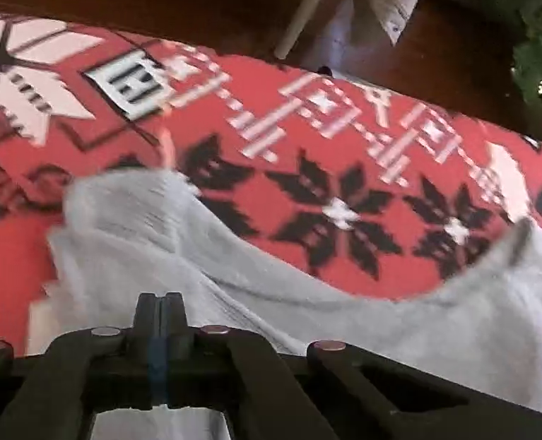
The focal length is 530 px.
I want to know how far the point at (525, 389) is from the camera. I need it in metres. 0.233 metres
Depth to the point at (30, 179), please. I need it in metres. 0.193 metres
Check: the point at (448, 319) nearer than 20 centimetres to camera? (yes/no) No
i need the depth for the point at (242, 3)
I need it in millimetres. 1035 millimetres
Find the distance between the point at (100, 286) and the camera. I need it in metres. 0.175 metres
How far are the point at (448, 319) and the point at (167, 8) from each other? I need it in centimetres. 87.8 centimetres
